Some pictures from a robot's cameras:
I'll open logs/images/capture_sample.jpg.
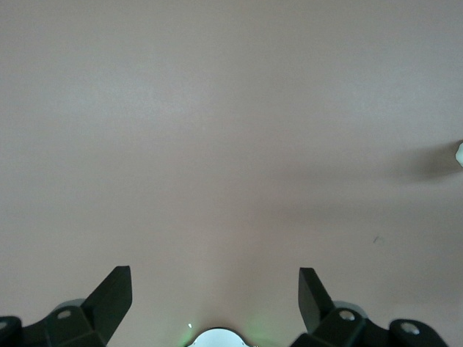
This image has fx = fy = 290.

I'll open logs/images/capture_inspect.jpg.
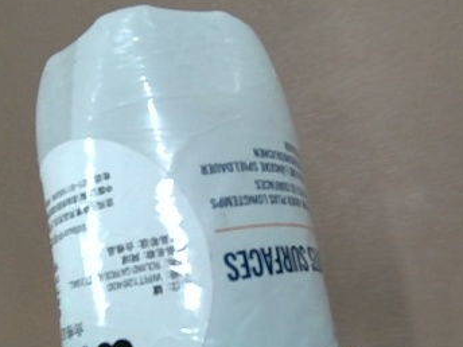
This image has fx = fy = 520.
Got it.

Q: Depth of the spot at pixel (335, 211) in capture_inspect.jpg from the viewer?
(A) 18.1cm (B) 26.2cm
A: A
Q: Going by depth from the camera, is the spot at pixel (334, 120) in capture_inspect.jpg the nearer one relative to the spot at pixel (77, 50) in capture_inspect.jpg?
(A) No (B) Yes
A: A
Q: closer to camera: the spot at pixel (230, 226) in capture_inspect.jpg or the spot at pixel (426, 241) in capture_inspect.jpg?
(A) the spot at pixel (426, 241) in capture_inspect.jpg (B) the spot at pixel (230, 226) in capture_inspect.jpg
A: B
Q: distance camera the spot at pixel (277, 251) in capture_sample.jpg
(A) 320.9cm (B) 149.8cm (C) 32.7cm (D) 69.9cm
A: D
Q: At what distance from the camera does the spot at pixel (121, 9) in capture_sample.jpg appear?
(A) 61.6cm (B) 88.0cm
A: A
